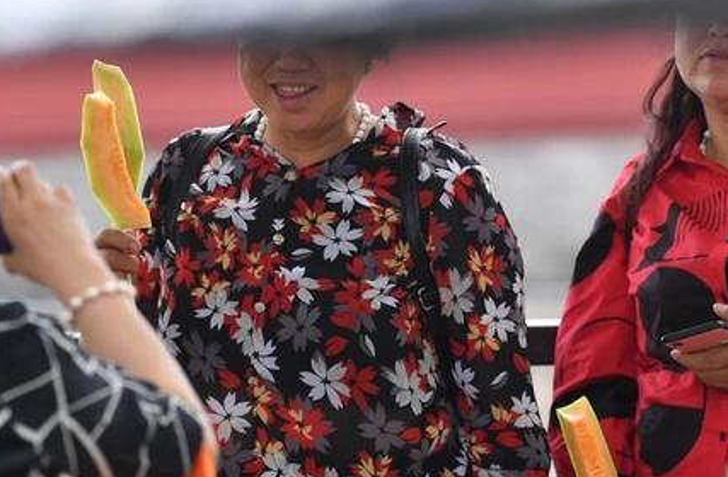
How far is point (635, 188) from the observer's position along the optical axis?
6.27 meters

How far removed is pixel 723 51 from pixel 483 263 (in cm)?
52

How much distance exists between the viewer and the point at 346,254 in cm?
568

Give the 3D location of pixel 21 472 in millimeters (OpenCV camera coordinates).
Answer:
(-358, 245, 3748)

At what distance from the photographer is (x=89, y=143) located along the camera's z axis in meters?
5.23

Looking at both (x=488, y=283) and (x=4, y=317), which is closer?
(x=4, y=317)

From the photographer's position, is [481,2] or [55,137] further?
[55,137]

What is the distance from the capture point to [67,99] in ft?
5.94

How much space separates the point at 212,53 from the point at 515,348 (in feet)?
13.7

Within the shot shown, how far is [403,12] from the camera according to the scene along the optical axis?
1571mm

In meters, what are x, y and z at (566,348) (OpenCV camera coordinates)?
(0.36, 0.20, 6.35)

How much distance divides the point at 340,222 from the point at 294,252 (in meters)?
0.09

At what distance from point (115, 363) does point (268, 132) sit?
199 centimetres

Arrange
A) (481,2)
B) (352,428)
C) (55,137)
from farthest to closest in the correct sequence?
(352,428), (55,137), (481,2)

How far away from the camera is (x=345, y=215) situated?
571 centimetres

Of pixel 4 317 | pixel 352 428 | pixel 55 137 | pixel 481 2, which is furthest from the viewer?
pixel 352 428

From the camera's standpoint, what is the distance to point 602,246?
248 inches

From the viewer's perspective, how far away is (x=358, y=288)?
565 cm

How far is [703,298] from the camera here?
586 cm

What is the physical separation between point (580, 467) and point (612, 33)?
166 inches

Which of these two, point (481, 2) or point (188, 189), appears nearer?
point (481, 2)

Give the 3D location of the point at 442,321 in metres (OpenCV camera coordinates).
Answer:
(0.13, 0.13, 5.75)

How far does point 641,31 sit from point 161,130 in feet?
2.43
